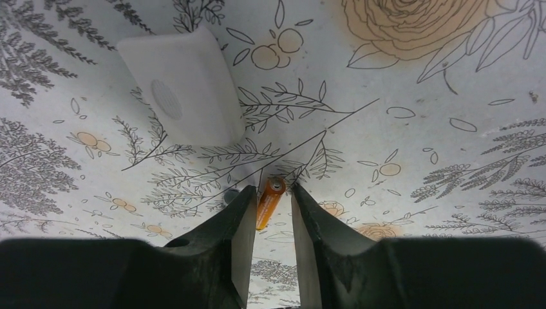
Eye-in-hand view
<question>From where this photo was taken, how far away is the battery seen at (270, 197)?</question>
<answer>Approximately 14.3 centimeters.</answer>
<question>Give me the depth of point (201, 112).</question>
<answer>I'd say 11.1 centimeters.</answer>
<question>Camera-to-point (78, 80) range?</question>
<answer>11.3 centimeters from the camera.</answer>
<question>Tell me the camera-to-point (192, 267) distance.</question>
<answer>Looks like 4.5 centimeters.</answer>
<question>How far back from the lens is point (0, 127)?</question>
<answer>14.2 centimeters.</answer>
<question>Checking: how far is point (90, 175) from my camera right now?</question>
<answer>Looks like 16.6 centimeters.</answer>
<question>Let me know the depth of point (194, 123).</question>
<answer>Its depth is about 11.6 centimeters.</answer>
